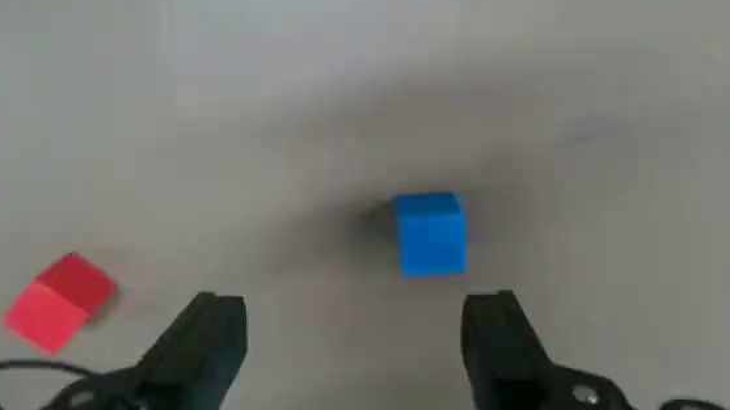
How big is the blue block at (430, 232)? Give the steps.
Real size: about 4.7 cm
Edge pixels: (428, 194), (433, 275)
Apparent size = sqrt((433 - 428)^2 + (275 - 194)^2) = 81 px
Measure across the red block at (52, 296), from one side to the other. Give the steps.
Real size: about 3.5 cm
Edge pixels: (35, 279), (81, 325)
Apparent size = sqrt((81 - 35)^2 + (325 - 279)^2) = 65 px
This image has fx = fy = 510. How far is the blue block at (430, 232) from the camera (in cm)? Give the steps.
Distance from the camera = focal length * real size / apparent size = 510 * 4.7 / 81 = 29.6 cm
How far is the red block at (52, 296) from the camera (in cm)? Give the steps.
Distance from the camera = focal length * real size / apparent size = 510 * 3.5 / 65 = 27.5 cm
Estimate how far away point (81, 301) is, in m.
0.282
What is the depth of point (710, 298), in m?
0.332
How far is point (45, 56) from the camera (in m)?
0.278
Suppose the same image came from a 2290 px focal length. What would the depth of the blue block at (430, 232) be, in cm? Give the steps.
Distance from the camera = focal length * real size / apparent size = 2290 * 4.7 / 81 = 132.9 cm
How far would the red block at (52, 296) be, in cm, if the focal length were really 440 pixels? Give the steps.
Distance from the camera = focal length * real size / apparent size = 440 * 3.5 / 65 = 23.7 cm
